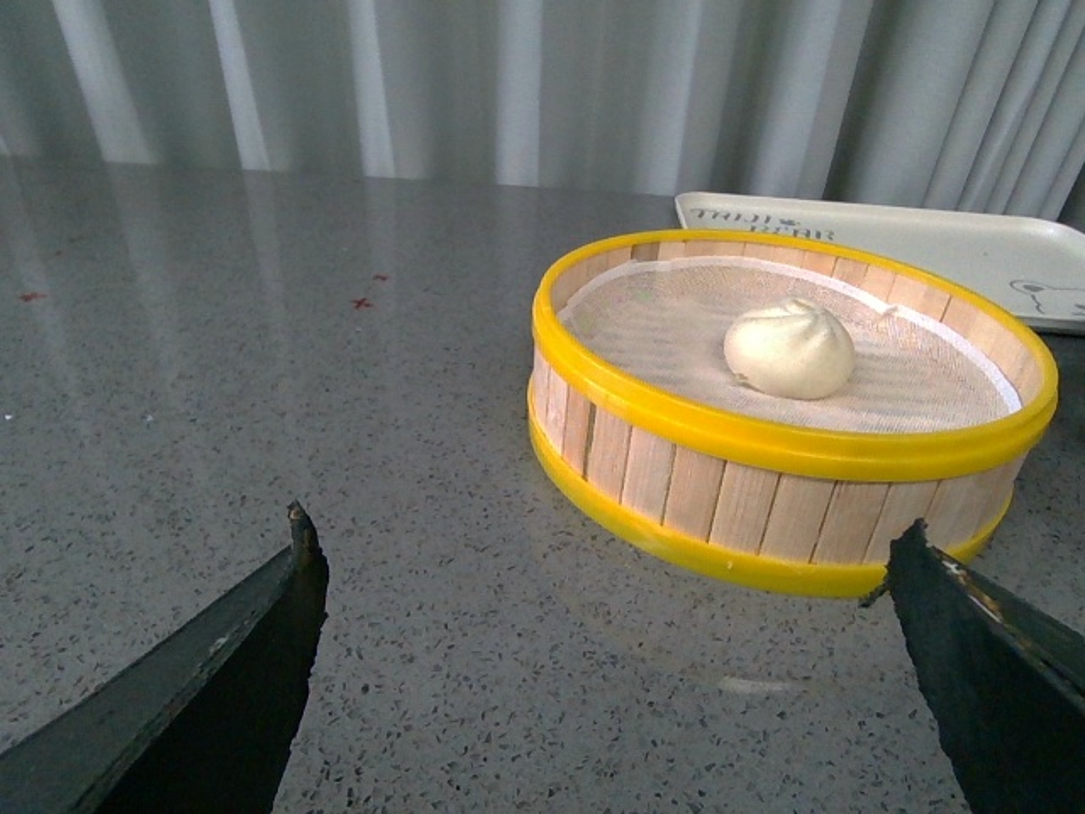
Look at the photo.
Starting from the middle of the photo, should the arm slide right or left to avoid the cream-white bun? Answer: left
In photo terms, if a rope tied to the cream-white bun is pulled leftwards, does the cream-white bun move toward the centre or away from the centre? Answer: toward the centre
